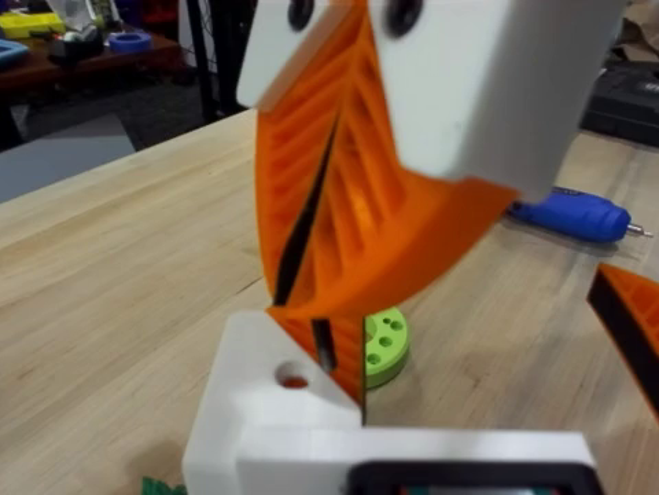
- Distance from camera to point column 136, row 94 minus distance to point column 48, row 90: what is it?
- 1815 mm
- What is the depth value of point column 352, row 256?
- 131 mm
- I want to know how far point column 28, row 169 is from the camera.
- 1165 mm
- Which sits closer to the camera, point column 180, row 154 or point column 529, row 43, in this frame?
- point column 529, row 43
